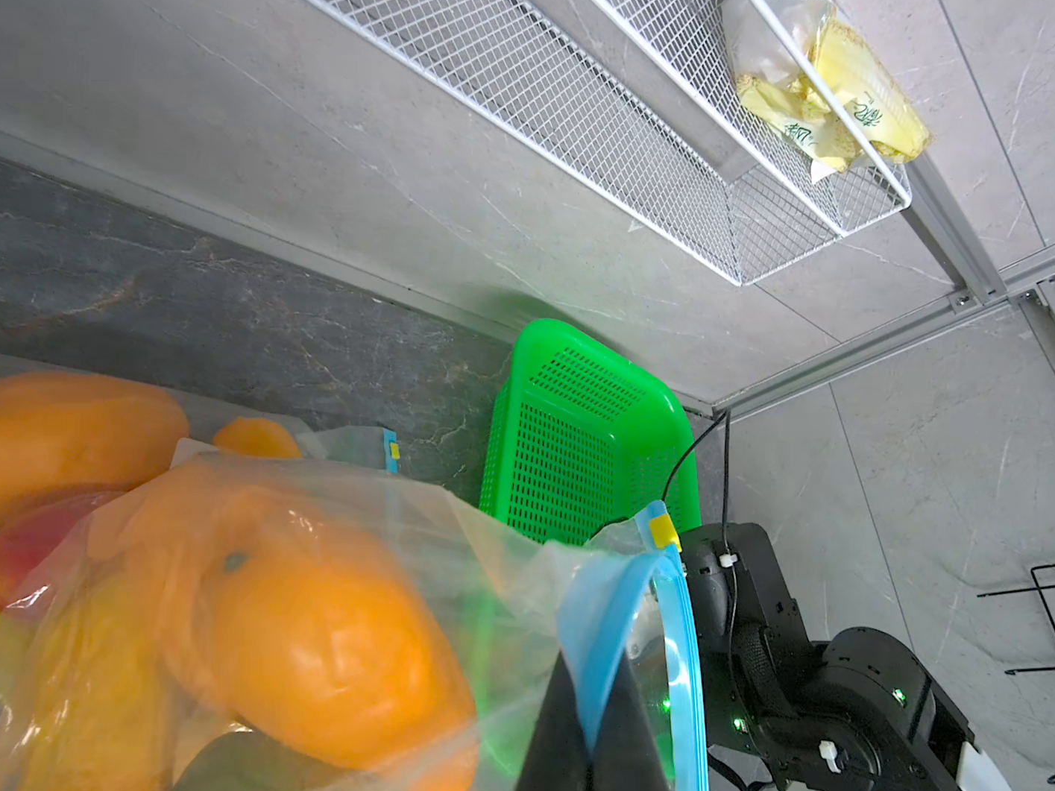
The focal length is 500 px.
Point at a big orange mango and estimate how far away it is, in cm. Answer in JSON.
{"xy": [67, 430], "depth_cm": 27.5}
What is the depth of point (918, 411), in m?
0.713
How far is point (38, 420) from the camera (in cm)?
26.9
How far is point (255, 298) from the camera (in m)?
0.430
